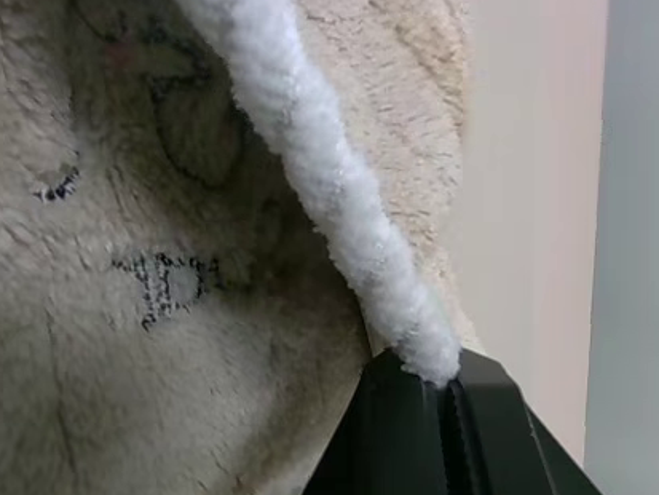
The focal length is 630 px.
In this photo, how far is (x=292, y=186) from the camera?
0.08 meters

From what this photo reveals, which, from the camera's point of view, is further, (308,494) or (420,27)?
(420,27)

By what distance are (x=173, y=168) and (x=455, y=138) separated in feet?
0.19

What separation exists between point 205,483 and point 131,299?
0.03m

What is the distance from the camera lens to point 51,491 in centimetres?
6.6

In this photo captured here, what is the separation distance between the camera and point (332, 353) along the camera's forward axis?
0.313ft

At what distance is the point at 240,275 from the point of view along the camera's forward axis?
84 millimetres

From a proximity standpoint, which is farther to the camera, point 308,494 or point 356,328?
point 356,328

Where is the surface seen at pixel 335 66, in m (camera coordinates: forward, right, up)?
(0.090, 0.001, 0.025)

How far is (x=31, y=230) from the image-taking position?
0.212ft

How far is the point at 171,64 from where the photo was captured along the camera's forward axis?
7.3 centimetres

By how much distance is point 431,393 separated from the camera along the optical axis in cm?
7.5

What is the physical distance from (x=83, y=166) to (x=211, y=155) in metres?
0.01

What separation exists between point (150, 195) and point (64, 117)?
12 mm

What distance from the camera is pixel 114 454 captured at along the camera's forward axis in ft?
0.24

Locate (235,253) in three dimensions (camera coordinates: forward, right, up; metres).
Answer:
(0.083, -0.012, -0.001)

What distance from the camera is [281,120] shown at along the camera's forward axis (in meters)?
0.07

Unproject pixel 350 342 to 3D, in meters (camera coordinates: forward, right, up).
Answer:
(0.096, 0.003, -0.015)

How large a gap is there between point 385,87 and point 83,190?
0.162ft

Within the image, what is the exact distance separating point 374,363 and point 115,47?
49 millimetres
